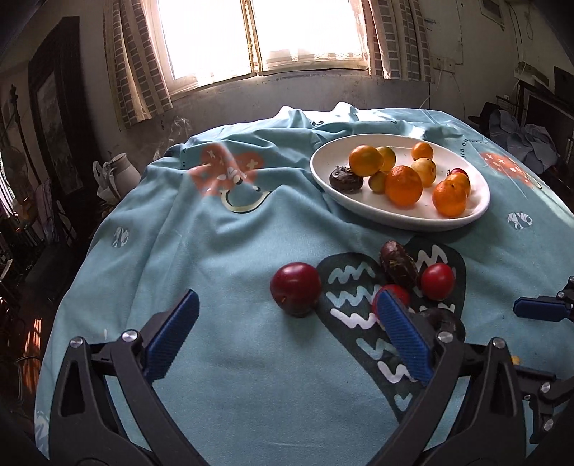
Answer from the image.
What's the 3D distance pixel (400, 129) to the dark red plum at (295, 288)? In centimeters, please.

41.3

Roughly how far is pixel (145, 171) from pixel (158, 188) in the actual scene? In centimeters, please.

16.1

Compute the norm of the vector from pixel (177, 241) to pixel (258, 226). In centimeters, please.

9.7

Hey, which is nearer the camera, pixel (177, 241) or the dark red plum at (295, 288)?

dark red plum at (295, 288)

How far do you reckon pixel (426, 338) is from pixel (414, 361)? In centimeters, please.

1.0

What's the distance from my viewpoint to pixel (414, 361)? In centimeters, please.

6.4

From where the camera is, is pixel (258, 226) the more distant one compared to pixel (426, 338)? Write 1 for yes and 0 for no.

1

What's the distance to pixel (158, 188) from the camera position? In centimeters, please.

30.5

